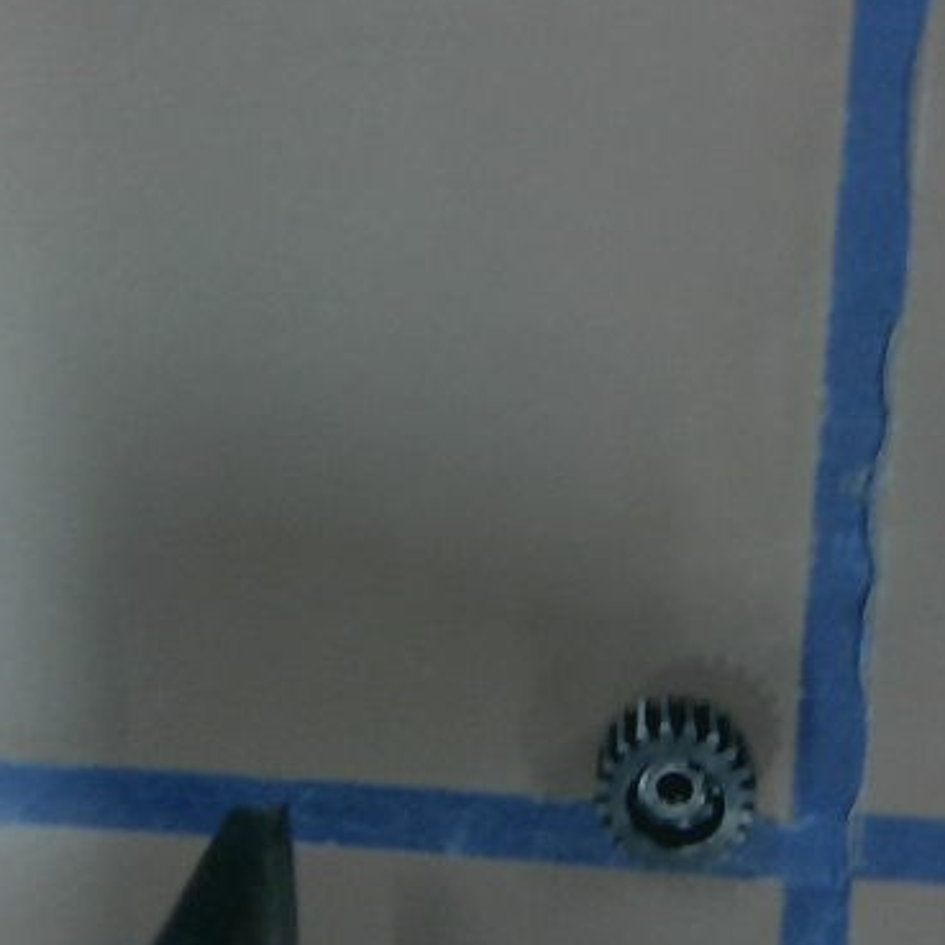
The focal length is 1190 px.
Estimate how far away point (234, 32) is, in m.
0.161
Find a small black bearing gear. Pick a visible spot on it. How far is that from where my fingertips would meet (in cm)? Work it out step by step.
Where the fingertips would meet: pixel (647, 825), depth ≈ 16.0 cm
Small black bearing gear: pixel (677, 764), depth ≈ 16.5 cm
Ahead = object depth - fingertip depth = 16.5 - 16.0 = 0.5 cm
Right of the fingertips ≈ 0.5 cm
Down from the fingertips ≈ -0.7 cm
Distance = √(ahead² + right² + down²) = √(0.5² + 0.5² + (-0.7)²) = 1.0 cm
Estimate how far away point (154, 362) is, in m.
0.167
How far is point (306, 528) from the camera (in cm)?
16.9
